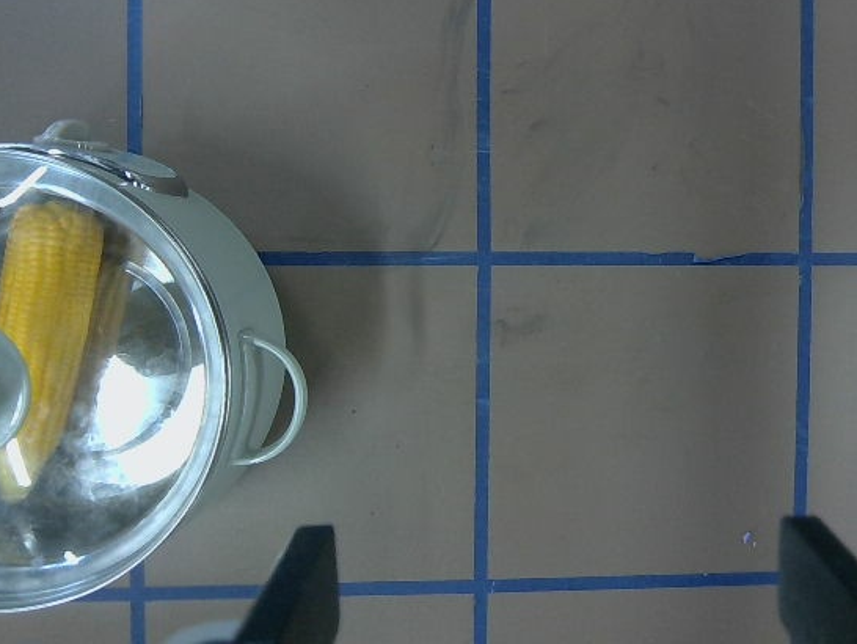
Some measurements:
In the pointing direction, the distance still to close between the jaws and the corn at (57, 239) is 0.259 meters.
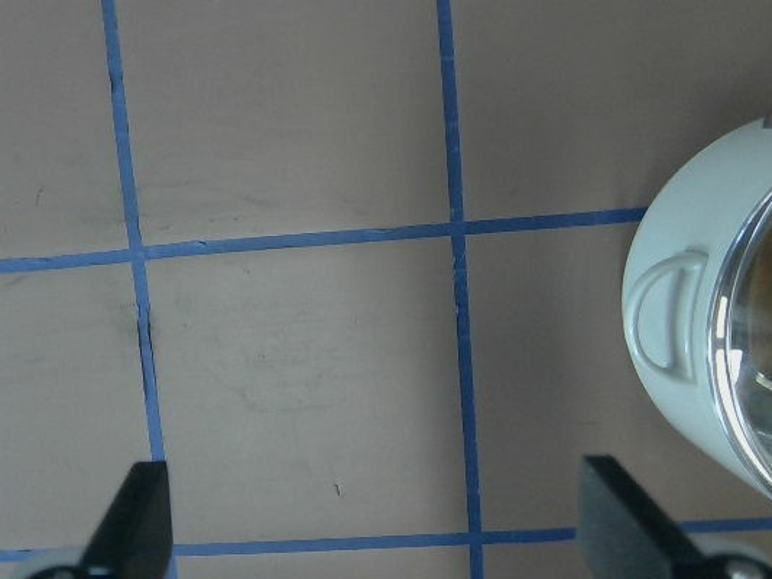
In the pointing direction, the distance still to close between the jaws and the lid is 0.271 meters.
